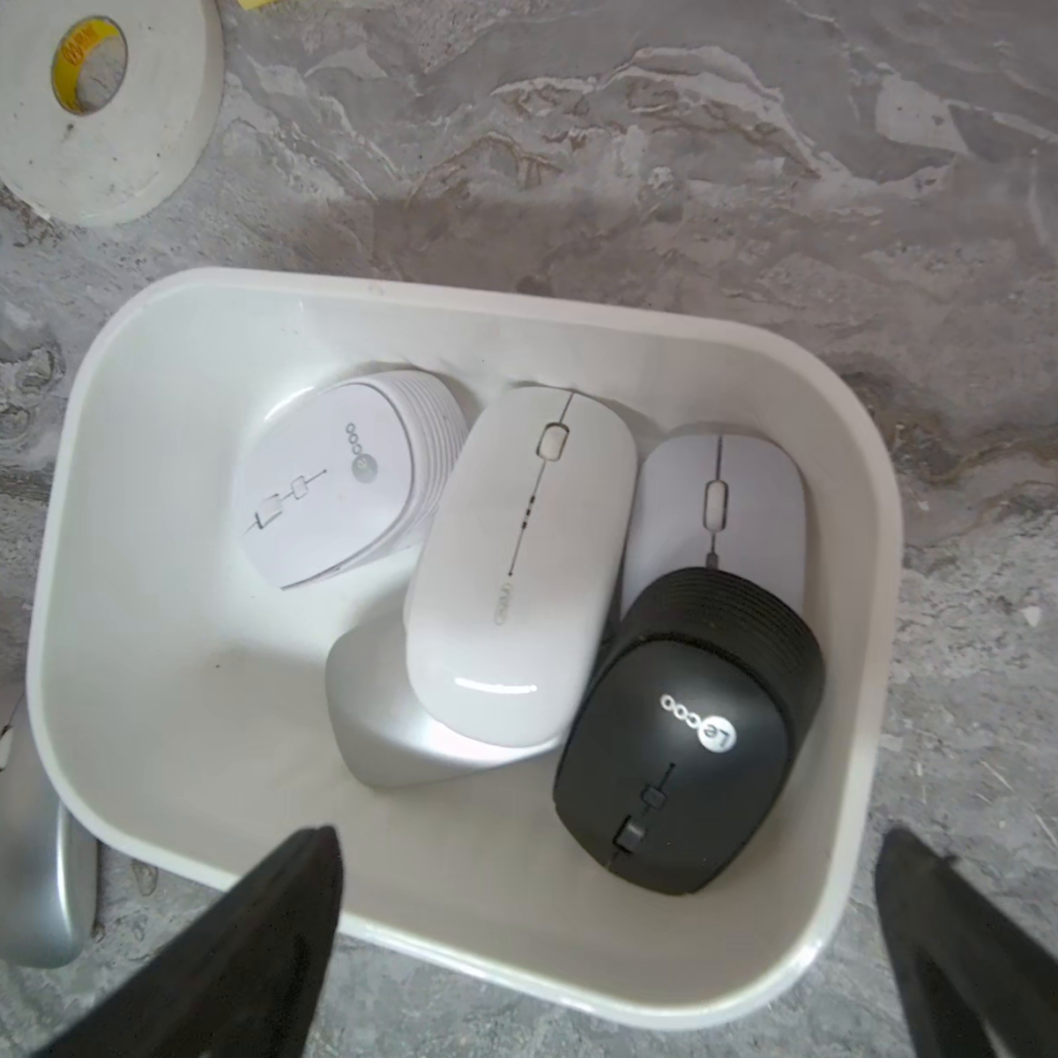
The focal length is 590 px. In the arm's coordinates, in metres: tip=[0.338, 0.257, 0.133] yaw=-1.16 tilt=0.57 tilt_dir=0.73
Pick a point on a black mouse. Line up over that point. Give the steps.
Black mouse: pixel (688, 734)
Where the gripper would land: (658, 742)
Offset right in the image: about 0.007 m
Offset up in the image: about 0.002 m
Image right, in the arm's axes = (cos(yaw), sin(yaw)) = (cos(-1.16), sin(-1.16)) = (0.399, -0.917)
Image up, in the arm's axes = (-sin(yaw), cos(yaw)) = (0.917, 0.399)
Move = offset right * image right + offset up * image up = 0.007 * (0.399, -0.917) + 0.002 * (0.917, 0.399) = (0.005, -0.006) m
Target = tip + move = (0.338, 0.257) + (0.005, -0.006) = (0.343, 0.251) m
Distance to move = sqrt(0.005^2 + (-0.006)^2) = 0.008 m
Lined up before moving (within 0.02 m)? 0.008 < 0.02, so yes
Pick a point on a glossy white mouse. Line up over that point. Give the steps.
Glossy white mouse: pixel (517, 569)
Where the gripper would land: (658, 742)
Offset right in the image: about -0.041 m
Offset up in the image: about 0.043 m
Image right, in the arm's axes = (cos(yaw), sin(yaw)) = (cos(-1.16), sin(-1.16)) = (0.399, -0.917)
Image up, in the arm's axes = (-sin(yaw), cos(yaw)) = (0.917, 0.399)
Move = offset right * image right + offset up * image up = -0.041 * (0.399, -0.917) + 0.043 * (0.917, 0.399) = (0.023, 0.055) m
Target = tip + move = (0.338, 0.257) + (0.023, 0.055) = (0.361, 0.312) m
Distance to move = sqrt(0.023^2 + 0.055^2) = 0.060 m
Lined up before moving (within 0.02 m)? 0.060 >= 0.02, so no
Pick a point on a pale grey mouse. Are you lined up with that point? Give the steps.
Pale grey mouse: pixel (718, 496)
Where the gripper would land: (658, 742)
Offset right in the image: about 0.015 m
Offset up in the image: about 0.065 m
Image right, in the arm's axes = (cos(yaw), sin(yaw)) = (cos(-1.16), sin(-1.16)) = (0.399, -0.917)
Image up, in the arm's axes = (-sin(yaw), cos(yaw)) = (0.917, 0.399)
Move = offset right * image right + offset up * image up = 0.015 * (0.399, -0.917) + 0.065 * (0.917, 0.399) = (0.066, 0.012) m
Target = tip + move = (0.338, 0.257) + (0.066, 0.012) = (0.404, 0.269) m
Distance to move = sqrt(0.066^2 + 0.012^2) = 0.067 m
Lined up (within 0.02 m)? 0.067 >= 0.02, so no
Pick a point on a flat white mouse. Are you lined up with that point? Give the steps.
Flat white mouse: pixel (337, 478)
Where the gripper would land: (658, 742)
Offset right in the image: about -0.116 m
Offset up in the image: about 0.072 m
Image right, in the arm's axes = (cos(yaw), sin(yaw)) = (cos(-1.16), sin(-1.16)) = (0.399, -0.917)
Image up, in the arm's axes = (-sin(yaw), cos(yaw)) = (0.917, 0.399)
Move = offset right * image right + offset up * image up = -0.116 * (0.399, -0.917) + 0.072 * (0.917, 0.399) = (0.020, 0.135) m
Target = tip + move = (0.338, 0.257) + (0.020, 0.135) = (0.358, 0.392) m
Distance to move = sqrt(0.020^2 + 0.135^2) = 0.136 m
Lined up (within 0.02 m)? 0.136 >= 0.02, so no
